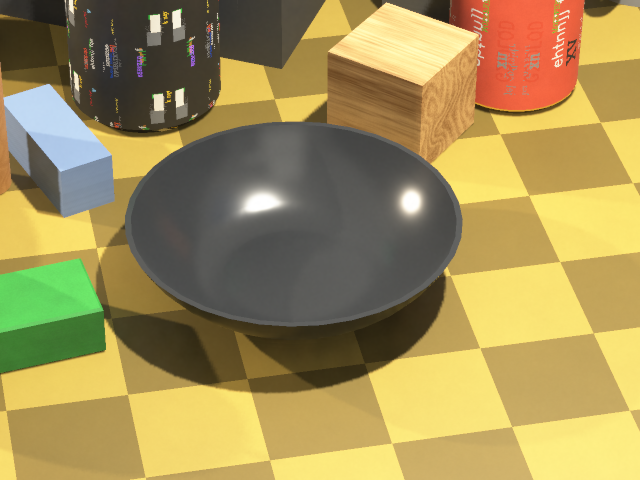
(1) Tell me how far into the scene the bowl seen at (293, 228) sits, measured from the camera. Reply in plain English.
Solution: Around 118.1 cm.
(2) I'd like the distance from the camera to the block seen at (58, 151). Reply in plain English.
Solution: About 118.9 cm.
(3) distance from camera to the spot at pixel (481, 418)? Reply in plain English.
Solution: It's roughly 107.3 cm from the lens.
